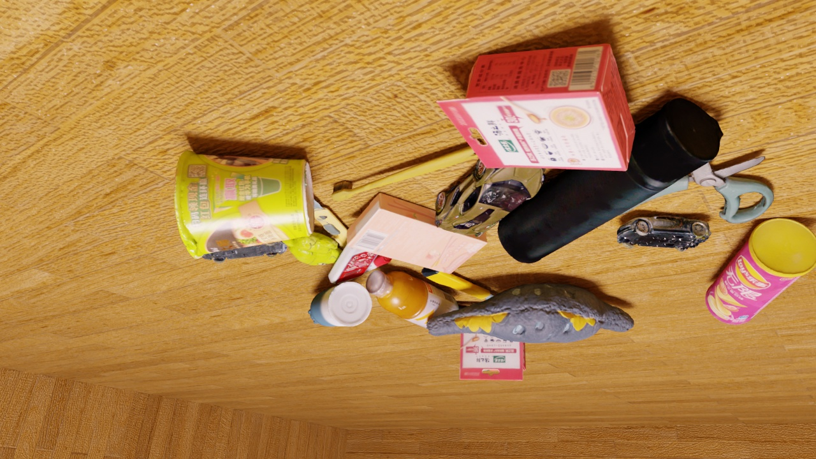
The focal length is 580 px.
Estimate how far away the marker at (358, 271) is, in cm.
88.7
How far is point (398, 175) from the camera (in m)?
0.605
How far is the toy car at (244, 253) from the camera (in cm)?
79.4
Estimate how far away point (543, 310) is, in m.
0.859
